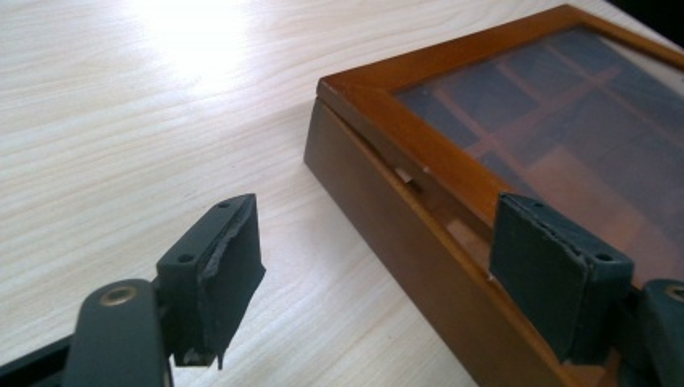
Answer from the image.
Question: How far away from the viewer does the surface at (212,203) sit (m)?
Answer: 0.186 m

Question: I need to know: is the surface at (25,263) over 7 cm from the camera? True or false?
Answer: true

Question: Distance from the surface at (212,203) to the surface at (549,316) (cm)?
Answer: 16.1 cm

